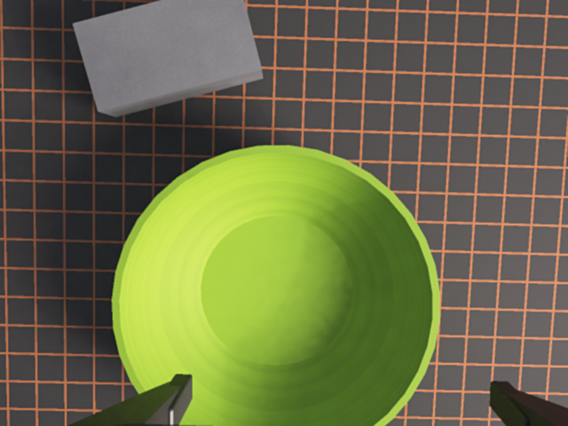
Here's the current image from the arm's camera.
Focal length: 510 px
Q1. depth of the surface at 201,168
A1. It's about 20.0 cm away.

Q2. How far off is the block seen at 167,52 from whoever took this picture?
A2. 20.8 cm, roughly.

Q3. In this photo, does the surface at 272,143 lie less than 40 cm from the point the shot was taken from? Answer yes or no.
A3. Yes.

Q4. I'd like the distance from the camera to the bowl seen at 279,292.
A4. It's roughly 23.8 cm from the lens.

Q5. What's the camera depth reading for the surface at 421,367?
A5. It's roughly 20.9 cm from the lens.

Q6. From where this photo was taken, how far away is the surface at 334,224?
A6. The camera is 23.1 cm from the surface at 334,224.

